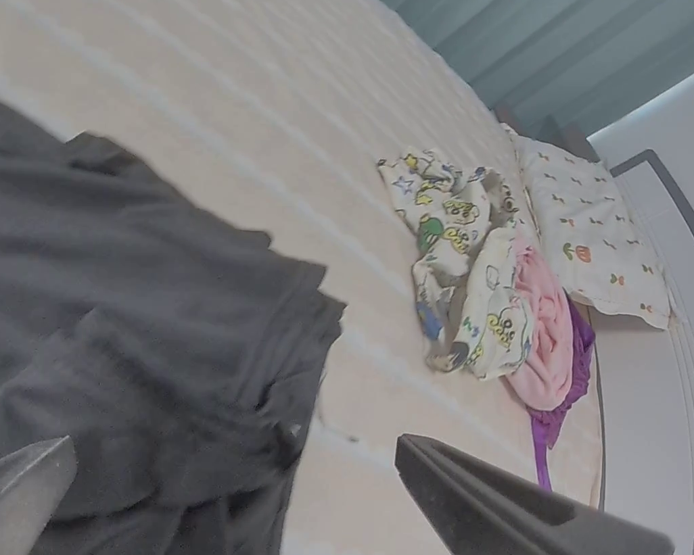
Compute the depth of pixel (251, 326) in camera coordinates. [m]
0.188 metres

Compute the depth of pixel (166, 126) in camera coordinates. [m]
0.213 metres

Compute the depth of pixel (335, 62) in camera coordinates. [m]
0.456 metres

